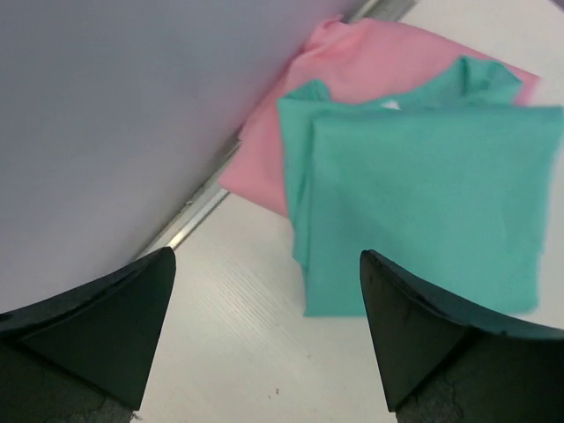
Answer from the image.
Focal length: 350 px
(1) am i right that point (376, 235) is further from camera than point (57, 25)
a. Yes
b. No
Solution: a
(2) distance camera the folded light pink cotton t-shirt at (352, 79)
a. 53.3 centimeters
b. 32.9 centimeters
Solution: b
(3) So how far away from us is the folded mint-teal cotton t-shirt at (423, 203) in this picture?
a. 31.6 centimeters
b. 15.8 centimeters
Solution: a
